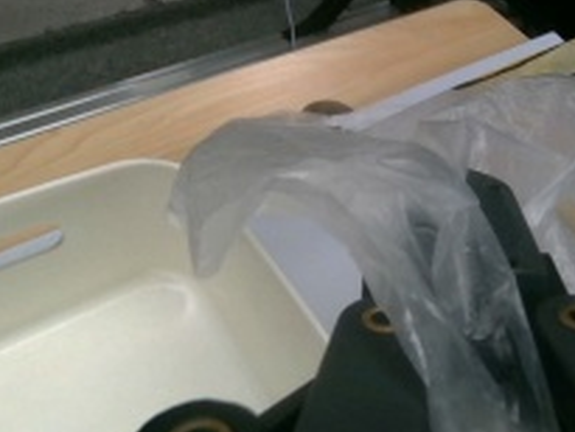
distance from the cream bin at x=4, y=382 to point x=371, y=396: 12.1 inches.
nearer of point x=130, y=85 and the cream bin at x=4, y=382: The cream bin at x=4, y=382.
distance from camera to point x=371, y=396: 2.5 inches.
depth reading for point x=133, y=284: 14.0 inches.
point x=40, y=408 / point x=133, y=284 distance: 2.9 inches.
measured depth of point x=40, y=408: 12.6 inches.
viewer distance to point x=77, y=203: 11.8 inches.
